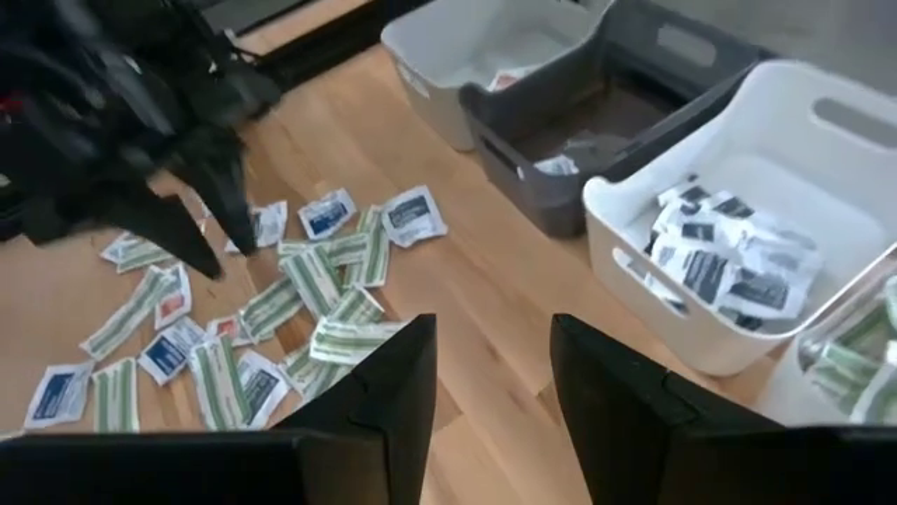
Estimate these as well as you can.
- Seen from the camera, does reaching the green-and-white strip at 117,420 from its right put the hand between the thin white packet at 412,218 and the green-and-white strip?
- Yes
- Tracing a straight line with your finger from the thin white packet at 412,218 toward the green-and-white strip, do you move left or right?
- Left
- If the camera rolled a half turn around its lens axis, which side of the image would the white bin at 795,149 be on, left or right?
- Left
